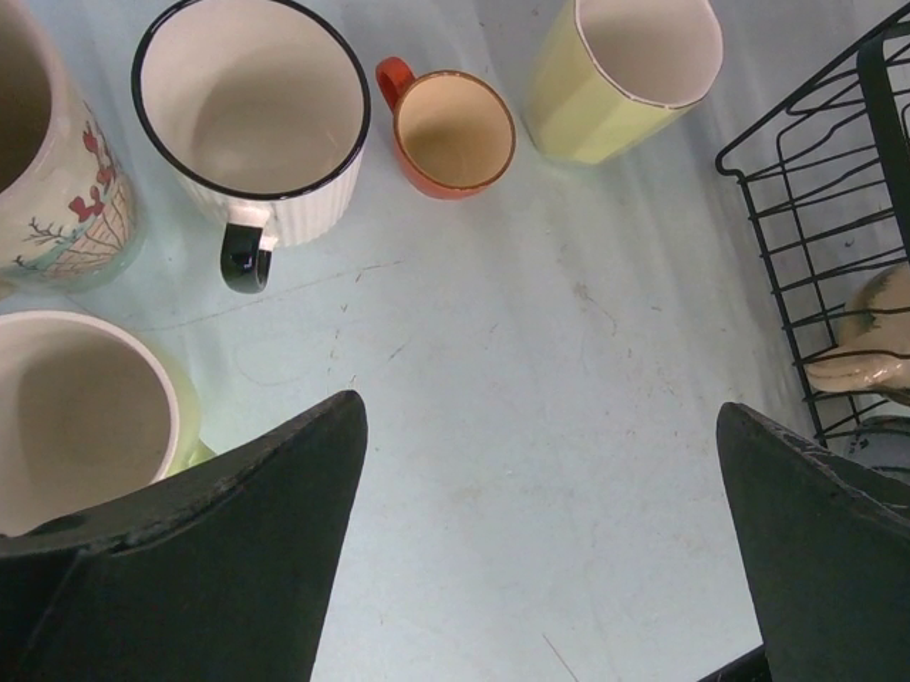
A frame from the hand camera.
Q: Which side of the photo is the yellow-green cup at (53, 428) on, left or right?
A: left
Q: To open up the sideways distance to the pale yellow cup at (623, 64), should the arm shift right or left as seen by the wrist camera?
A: left
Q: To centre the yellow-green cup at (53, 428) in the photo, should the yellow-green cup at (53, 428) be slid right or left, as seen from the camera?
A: right
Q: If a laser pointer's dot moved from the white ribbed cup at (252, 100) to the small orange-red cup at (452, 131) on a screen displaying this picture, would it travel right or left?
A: right
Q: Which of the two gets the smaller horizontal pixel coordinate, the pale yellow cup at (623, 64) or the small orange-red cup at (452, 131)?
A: the small orange-red cup
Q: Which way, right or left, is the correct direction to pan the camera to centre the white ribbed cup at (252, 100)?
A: left
